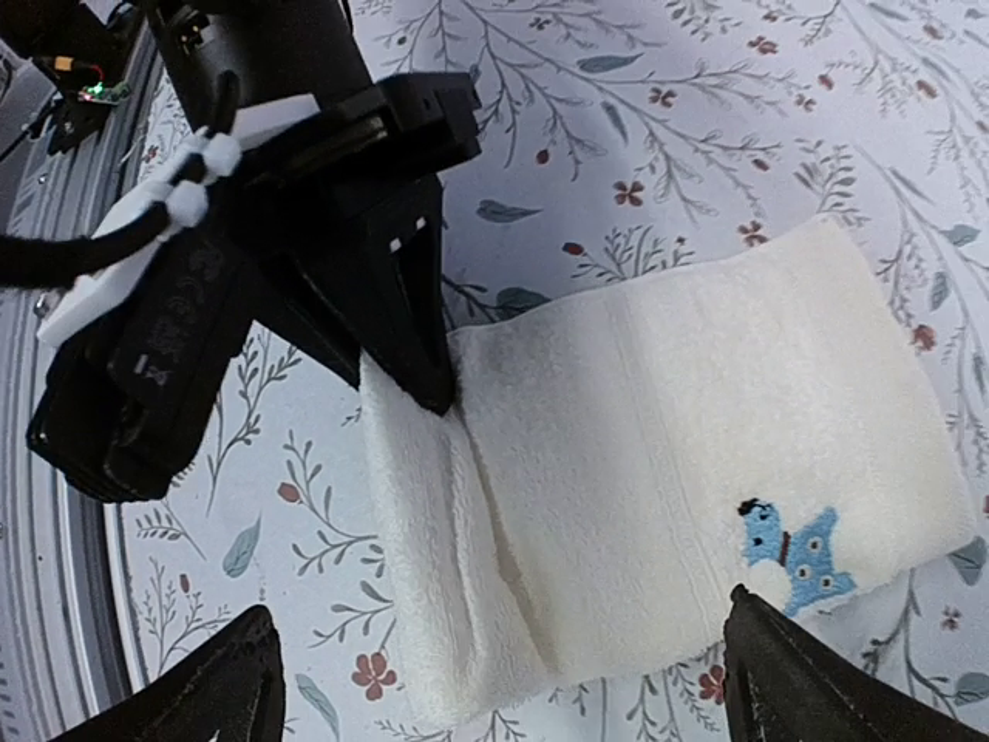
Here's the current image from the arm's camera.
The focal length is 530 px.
The approach-axis offset between the TCP and the small blue dog motif is 1.8 in.
The lateral correction needed for the small blue dog motif is to the right.
